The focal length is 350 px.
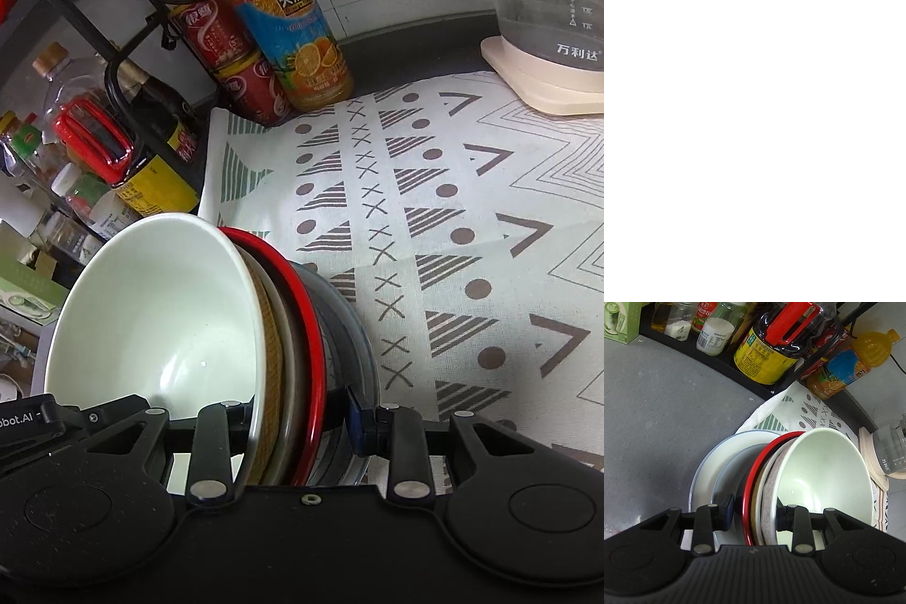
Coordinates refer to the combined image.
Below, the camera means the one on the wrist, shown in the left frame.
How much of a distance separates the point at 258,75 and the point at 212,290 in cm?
29.3

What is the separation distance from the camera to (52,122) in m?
0.212

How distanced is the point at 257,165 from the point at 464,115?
0.215m

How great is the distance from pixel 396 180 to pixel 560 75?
0.199 meters

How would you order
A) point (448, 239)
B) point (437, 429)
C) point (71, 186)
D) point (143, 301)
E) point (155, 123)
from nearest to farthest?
point (437, 429) → point (143, 301) → point (448, 239) → point (155, 123) → point (71, 186)

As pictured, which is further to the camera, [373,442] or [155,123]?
[155,123]

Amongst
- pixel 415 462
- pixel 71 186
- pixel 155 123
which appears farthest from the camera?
pixel 71 186

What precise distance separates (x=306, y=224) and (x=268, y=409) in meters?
0.213

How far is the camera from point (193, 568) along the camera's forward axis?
0.037m

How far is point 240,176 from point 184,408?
24.4 cm

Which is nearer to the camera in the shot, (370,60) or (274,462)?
(274,462)

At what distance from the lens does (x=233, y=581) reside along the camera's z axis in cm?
3.6

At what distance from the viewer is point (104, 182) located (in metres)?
0.336

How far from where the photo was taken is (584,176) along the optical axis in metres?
0.191

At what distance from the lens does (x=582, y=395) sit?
0.149 meters

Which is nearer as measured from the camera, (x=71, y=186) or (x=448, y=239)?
(x=448, y=239)

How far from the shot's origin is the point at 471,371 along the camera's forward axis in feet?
0.608

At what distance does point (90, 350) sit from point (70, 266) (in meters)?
0.350

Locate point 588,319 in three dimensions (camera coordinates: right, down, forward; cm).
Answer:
(18.0, 1.0, 16.2)

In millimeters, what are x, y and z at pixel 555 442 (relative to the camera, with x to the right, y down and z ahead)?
(145, 80, 147)

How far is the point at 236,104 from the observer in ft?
1.162

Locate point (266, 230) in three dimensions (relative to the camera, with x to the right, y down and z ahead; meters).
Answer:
(-0.031, -0.063, 0.298)

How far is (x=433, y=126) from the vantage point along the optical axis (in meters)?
0.273
